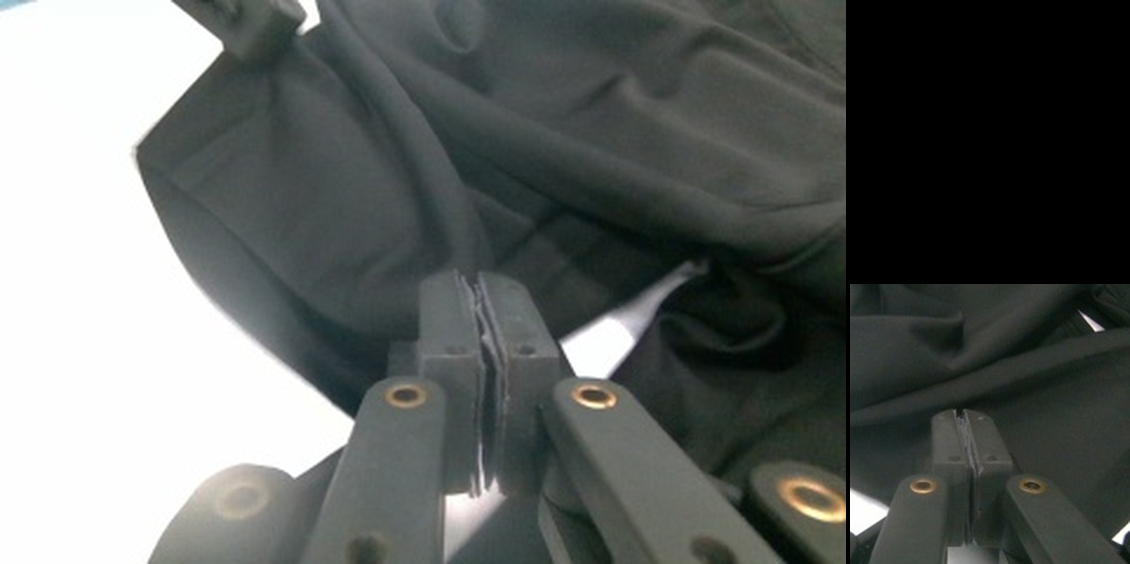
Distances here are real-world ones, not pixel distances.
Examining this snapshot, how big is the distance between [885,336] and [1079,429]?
0.319ft

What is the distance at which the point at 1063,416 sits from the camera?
0.154 metres

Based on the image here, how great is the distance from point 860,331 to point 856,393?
25 millimetres

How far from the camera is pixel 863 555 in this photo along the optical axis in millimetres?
57

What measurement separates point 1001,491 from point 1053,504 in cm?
1.3

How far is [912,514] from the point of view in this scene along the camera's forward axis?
0.062m

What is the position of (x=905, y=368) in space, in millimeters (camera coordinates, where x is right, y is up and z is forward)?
(-33, 22, 116)

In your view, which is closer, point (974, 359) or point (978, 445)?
point (978, 445)

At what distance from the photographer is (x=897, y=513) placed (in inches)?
2.43

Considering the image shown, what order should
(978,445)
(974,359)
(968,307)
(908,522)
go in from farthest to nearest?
(968,307) > (974,359) > (978,445) > (908,522)

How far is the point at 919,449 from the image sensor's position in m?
0.111

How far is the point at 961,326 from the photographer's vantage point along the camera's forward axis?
143mm

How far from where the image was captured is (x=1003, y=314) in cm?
16.4

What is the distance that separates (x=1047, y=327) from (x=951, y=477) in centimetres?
12.8

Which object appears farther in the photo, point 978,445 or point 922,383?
point 922,383

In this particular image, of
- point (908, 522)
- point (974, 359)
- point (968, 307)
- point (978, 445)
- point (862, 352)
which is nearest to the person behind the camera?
point (908, 522)

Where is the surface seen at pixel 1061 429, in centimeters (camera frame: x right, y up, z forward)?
(3.2, -0.3, 15.0)

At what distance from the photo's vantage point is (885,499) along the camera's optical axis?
0.326 ft

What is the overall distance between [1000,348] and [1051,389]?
33 mm

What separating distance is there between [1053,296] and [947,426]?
0.121 m

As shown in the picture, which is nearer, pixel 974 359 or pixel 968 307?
pixel 974 359

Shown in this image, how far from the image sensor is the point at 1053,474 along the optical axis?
0.450ft

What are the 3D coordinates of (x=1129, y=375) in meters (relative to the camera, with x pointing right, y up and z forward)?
(0.074, 0.027, 0.186)
